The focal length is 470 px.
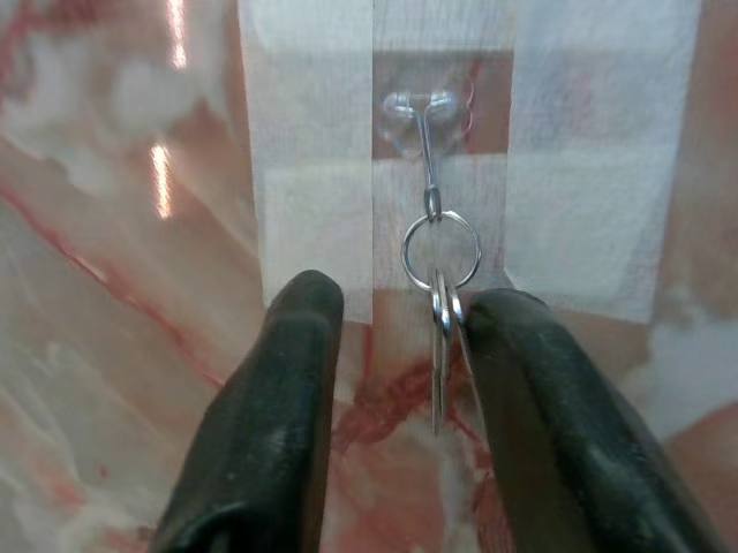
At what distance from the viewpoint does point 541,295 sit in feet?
0.367

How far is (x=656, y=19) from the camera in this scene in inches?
3.46

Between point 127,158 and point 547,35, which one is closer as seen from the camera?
point 547,35

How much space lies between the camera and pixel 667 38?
89 millimetres

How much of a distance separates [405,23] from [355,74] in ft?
0.049

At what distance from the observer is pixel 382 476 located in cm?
14.7

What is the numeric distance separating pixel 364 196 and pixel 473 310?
0.038 metres

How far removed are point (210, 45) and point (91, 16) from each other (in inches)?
1.42

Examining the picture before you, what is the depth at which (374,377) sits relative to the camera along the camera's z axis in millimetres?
134

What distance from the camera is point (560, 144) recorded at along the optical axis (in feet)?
0.328

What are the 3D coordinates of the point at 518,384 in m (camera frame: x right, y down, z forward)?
(0.022, 0.016, 0.070)

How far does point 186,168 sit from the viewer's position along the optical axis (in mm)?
128

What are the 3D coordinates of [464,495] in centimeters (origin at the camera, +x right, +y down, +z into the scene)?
(2.8, 6.6, 14.1)

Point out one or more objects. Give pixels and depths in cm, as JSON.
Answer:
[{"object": "keys", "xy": [442, 345], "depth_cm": 12.3}, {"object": "hook", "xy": [422, 128], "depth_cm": 10.7}]

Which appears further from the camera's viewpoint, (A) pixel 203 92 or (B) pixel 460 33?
(A) pixel 203 92

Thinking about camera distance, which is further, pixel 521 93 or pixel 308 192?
pixel 308 192

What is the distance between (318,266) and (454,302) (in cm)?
3.8

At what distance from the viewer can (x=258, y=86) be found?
11.4 cm
